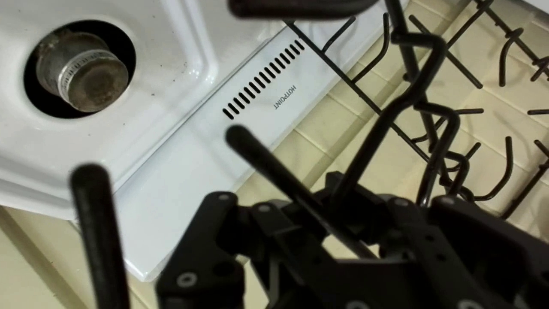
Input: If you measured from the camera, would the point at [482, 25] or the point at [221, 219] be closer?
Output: point at [221, 219]
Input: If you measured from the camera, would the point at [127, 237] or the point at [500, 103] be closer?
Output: point at [127, 237]
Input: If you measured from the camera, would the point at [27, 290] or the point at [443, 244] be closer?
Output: point at [443, 244]
